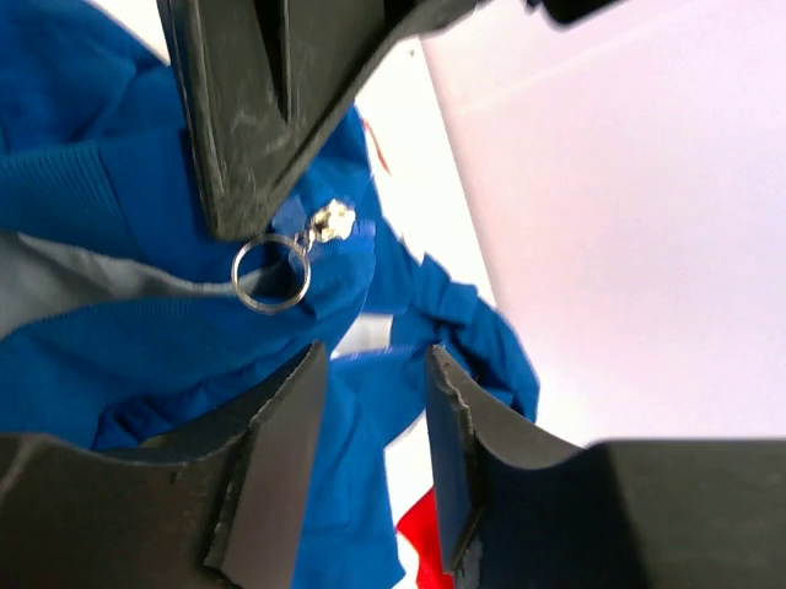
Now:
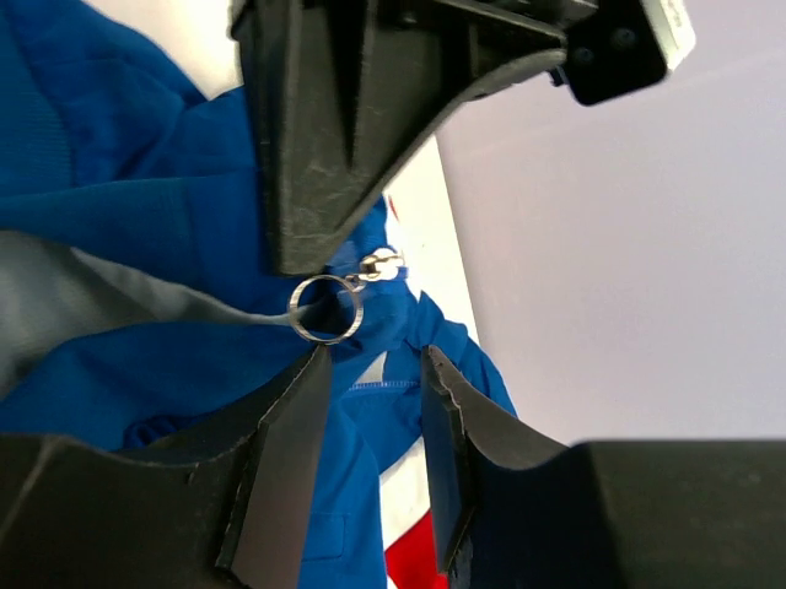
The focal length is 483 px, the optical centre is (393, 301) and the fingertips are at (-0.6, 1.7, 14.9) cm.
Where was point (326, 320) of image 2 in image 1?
[281, 286]
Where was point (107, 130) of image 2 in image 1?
[40, 104]
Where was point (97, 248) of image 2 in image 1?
[32, 228]
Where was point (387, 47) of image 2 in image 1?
out of view
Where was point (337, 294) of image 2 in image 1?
[288, 256]
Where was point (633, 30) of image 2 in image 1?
out of view
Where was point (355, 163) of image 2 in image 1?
[290, 109]
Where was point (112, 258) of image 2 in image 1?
[54, 238]
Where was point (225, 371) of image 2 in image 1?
[186, 347]
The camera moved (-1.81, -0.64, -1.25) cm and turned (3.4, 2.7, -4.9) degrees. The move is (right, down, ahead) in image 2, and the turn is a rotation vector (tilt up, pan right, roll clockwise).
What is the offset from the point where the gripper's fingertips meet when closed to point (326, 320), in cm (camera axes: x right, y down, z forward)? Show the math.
Same point in image 1: (281, 286)
Lens distortion: small
Without the rotation = (281, 286) rotated by (-3.4, -2.7, 4.9) degrees = (257, 304)
Parallax in x = 257 − 326 = -69 px
Pixels from centre = 257 − 393 = -136 px
Depth = (focal length × move right − pixels from centre × move ahead) ÷ parallax = (483 × (-1.81) − (-136) × (-1.25)) ÷ (-69) = (-874.23 − 170) ÷ (-69) = -1044.23 ÷ (-69) = 15.1 cm
Right of the camera = (x − centre x) × depth ÷ focal length = (326 − 393) × 15.1 ÷ 483 = -2.1 cm
Down from the camera = (y − centre y) × depth ÷ focal length = (320 − 301) × 15.1 ÷ 483 = 0.6 cm
Offset = (right, down, depth) − fingertips = (-2.1, 0.6, 15.1) − (-0.6, 1.7, 14.9) = (-1.5, -1.1, 0.2) cm
Is that point where the fingertips would close? maybe
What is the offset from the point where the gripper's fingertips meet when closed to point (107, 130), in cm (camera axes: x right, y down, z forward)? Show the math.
Same point in image 1: (40, 104)
Lens distortion: small
Without the rotation = (40, 104) rotated by (-3.4, -2.7, 4.9) degrees = (31, 100)
Parallax in x = 31 − 107 = -76 px
Pixels from centre = 31 − 393 = -362 px
Depth = (focal length × move right − pixels from centre × move ahead) ÷ parallax = (483 × (-1.81) − (-362) × (-1.25)) ÷ (-76) = (-874.23 − 452.5) ÷ (-76) = -1326.73 ÷ (-76) = 17.5 cm
Right of the camera ≈ -10.5 cm
Down from the camera ≈ -6.3 cm
Offset = (right, down, depth) − fingertips = (-10.5, -6.3, 17.5) − (-0.6, 1.7, 14.9) = (-9.9, -8.0, 2.6) cm
Is that point where the fingertips would close? no
